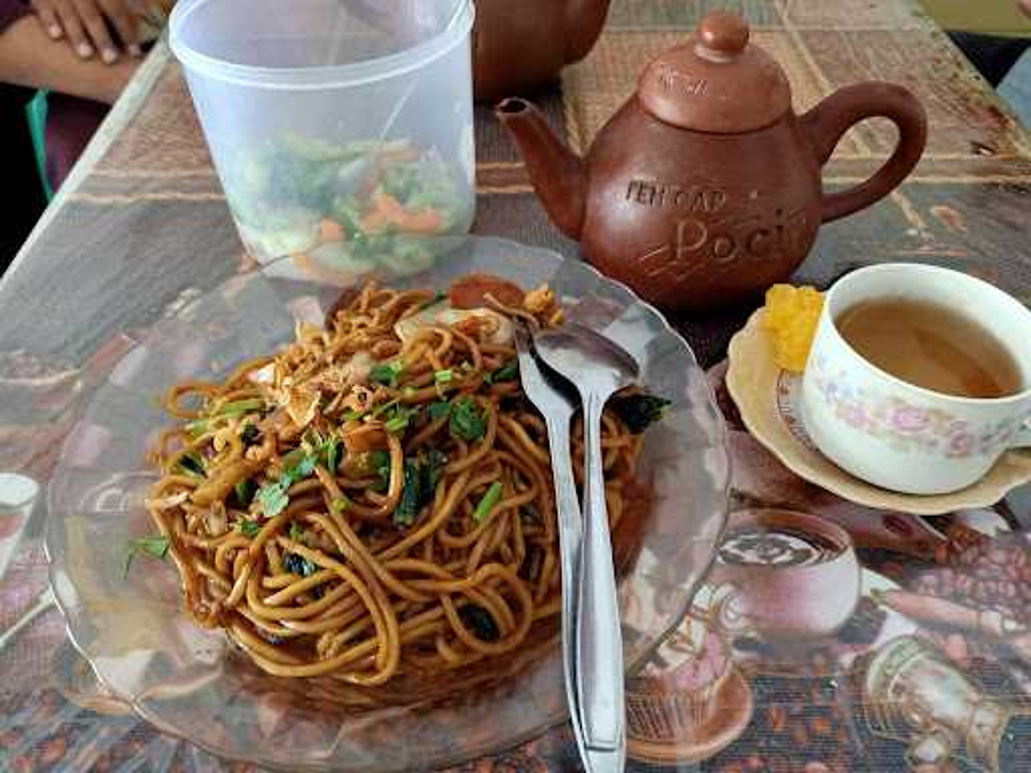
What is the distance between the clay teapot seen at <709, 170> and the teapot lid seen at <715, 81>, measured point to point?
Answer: Somewhere around 0.037 meters.
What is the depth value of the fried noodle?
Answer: Roughly 0.470 meters from the viewpoint.
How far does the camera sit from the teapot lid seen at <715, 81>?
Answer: 0.521 meters, roughly.
